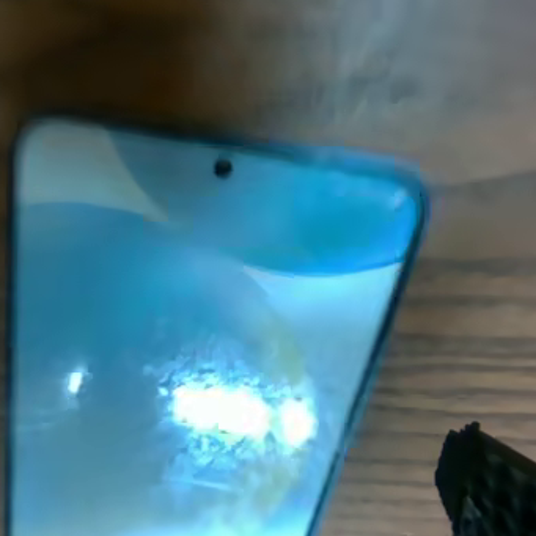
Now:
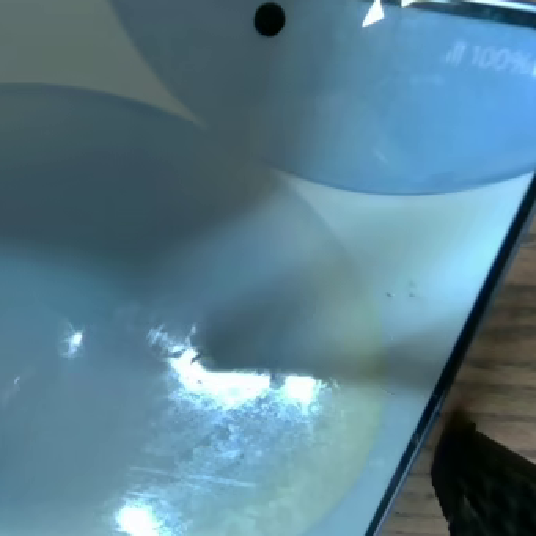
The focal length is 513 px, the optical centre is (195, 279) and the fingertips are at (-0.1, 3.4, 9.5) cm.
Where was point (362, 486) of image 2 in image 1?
[302, 487]
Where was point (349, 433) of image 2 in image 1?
[290, 444]
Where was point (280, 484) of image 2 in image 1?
[240, 484]
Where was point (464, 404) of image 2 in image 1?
[376, 423]
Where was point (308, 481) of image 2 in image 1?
[261, 482]
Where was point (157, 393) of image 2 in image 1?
[148, 414]
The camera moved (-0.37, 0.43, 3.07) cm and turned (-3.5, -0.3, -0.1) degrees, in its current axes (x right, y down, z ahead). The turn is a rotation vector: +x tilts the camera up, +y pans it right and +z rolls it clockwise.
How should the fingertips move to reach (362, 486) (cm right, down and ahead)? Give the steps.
In image 1: (302, 487)
Lens distortion: small
Without the rotation = (302, 487) rotated by (3.5, 0.3, 0.1) degrees = (302, 452)
Disparity in x = 302 - 362 = -60 px
Pixels from centre = 302 - 195 = 107 px
Depth = (focal length * move right - pixels from centre * move ahead) / disparity = (513 * (-0.37) - 107 * 3.07) / (-60) = (-189.81 - 328.49) / (-60) = -518.3 / (-60) = 8.6 cm
Right of the camera = (x - centre x) * depth / focal length = (362 - 195) * 8.6 / 513 = 2.8 cm
Down from the camera = (y - centre y) * depth / focal length = (486 - 279) * 8.6 / 513 = 3.5 cm
From the fingertips = (right, down, depth) - fingertips = (2.8, 3.5, 8.6) - (-0.1, 3.4, 9.5) = (2.9, 0.1, -0.9) cm
Between the fingers? maybe
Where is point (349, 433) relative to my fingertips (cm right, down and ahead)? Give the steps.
In image 1: (290, 444)
Lens distortion: small
Without the rotation = (290, 444) rotated by (3.5, 0.3, 0.1) degrees = (291, 410)
Disparity in x = 291 - 349 = -58 px
Pixels from centre = 291 - 195 = 96 px
Depth = (focal length * move right - pixels from centre * move ahead) / disparity = (513 * (-0.37) - 96 * 3.07) / (-58) = (-189.81 - 294.72) / (-58) = -484.53 / (-58) = 8.4 cm
Right of the camera = (x - centre x) * depth / focal length = (349 - 195) * 8.4 / 513 = 2.5 cm
Down from the camera = (y - centre y) * depth / focal length = (433 - 279) * 8.4 / 513 = 2.5 cm
From the fingertips = (right, down, depth) - fingertips = (2.5, 2.5, 8.4) - (-0.1, 3.4, 9.5) = (2.6, -0.9, -1.1) cm
Between the fingers? maybe
